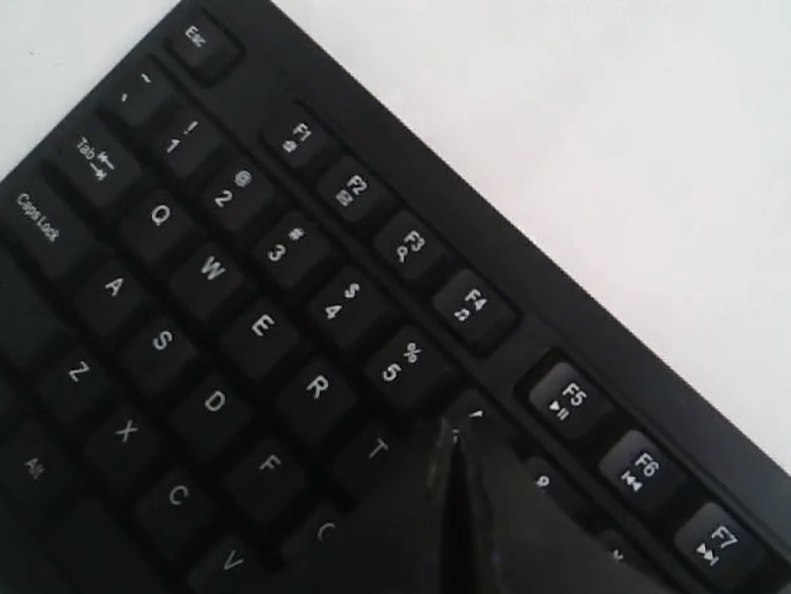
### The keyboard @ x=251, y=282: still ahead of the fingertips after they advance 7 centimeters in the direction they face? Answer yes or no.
no

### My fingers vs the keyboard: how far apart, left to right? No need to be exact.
That's 5 centimeters to the left.

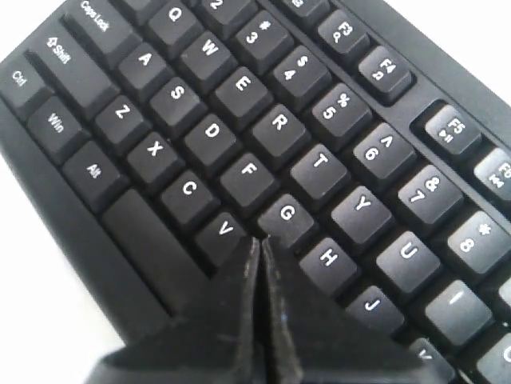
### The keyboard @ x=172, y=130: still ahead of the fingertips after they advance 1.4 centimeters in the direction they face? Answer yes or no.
yes

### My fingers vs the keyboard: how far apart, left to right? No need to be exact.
That's 3 centimeters to the left.

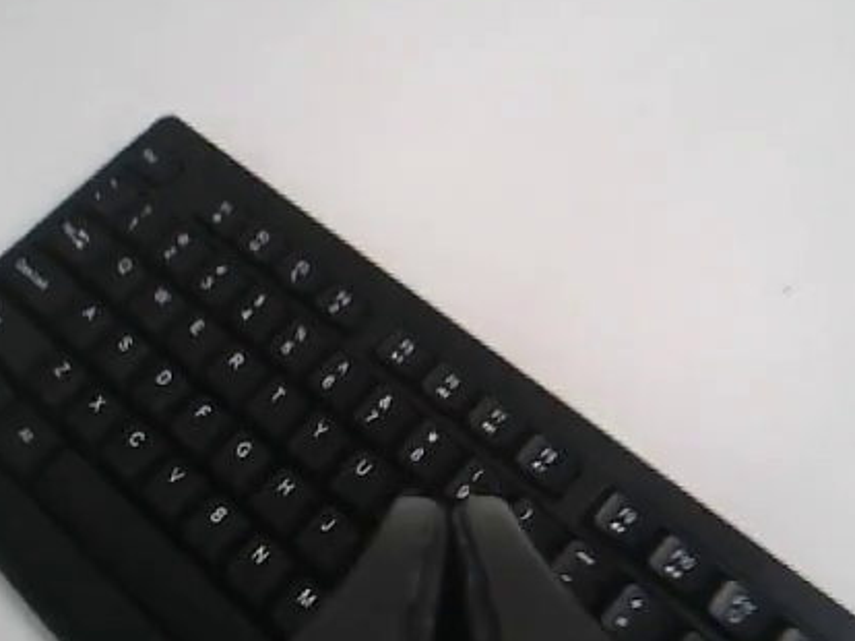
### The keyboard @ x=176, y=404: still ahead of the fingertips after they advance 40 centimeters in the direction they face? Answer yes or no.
no

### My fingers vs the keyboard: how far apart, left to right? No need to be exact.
That's 8 centimeters to the left.

